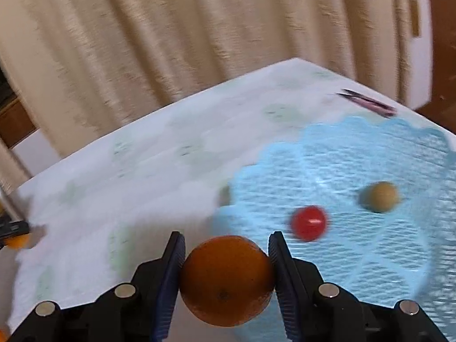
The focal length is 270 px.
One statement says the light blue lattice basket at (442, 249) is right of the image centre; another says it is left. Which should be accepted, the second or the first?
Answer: the first
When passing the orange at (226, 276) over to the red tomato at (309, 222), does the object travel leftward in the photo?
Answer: no
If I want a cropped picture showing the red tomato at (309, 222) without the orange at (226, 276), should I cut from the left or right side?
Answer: left
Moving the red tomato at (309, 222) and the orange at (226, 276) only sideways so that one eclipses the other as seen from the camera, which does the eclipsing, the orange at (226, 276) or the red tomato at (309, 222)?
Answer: the orange
